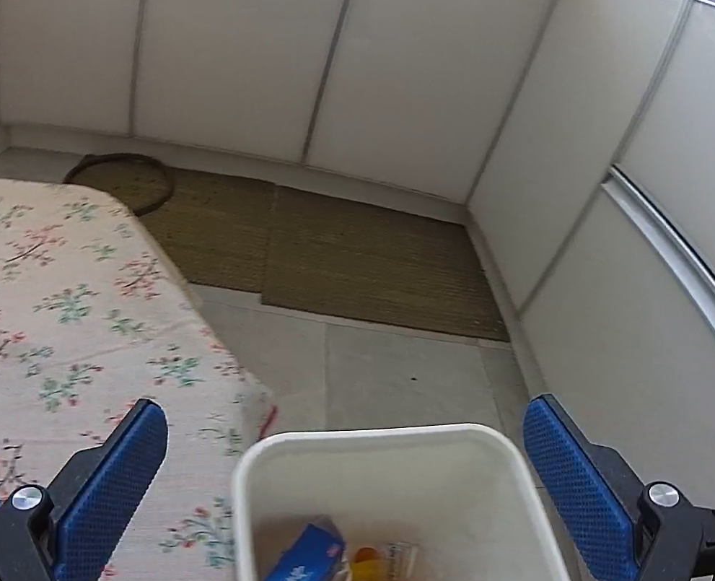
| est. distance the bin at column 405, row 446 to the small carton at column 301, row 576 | 0.153 m |
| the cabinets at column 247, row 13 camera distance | 0.720 m |
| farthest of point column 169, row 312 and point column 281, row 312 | Point column 281, row 312 |
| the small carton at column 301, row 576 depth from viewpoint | 0.325 m |
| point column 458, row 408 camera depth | 0.699 m |
